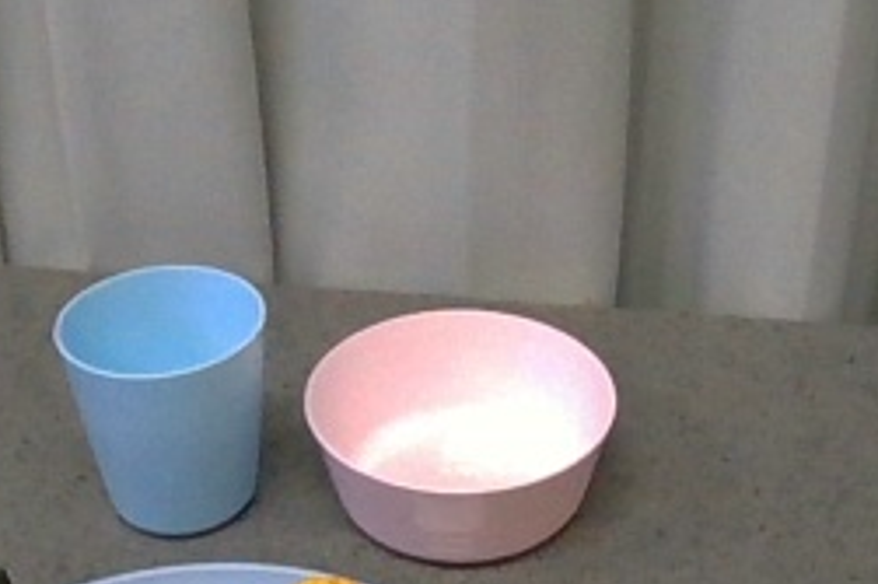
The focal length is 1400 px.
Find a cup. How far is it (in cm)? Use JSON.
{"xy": [159, 344], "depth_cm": 55.1}
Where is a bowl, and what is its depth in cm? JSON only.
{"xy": [463, 424], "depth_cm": 58.7}
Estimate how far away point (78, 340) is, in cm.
52.1
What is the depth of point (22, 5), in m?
0.655
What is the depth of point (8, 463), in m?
0.577
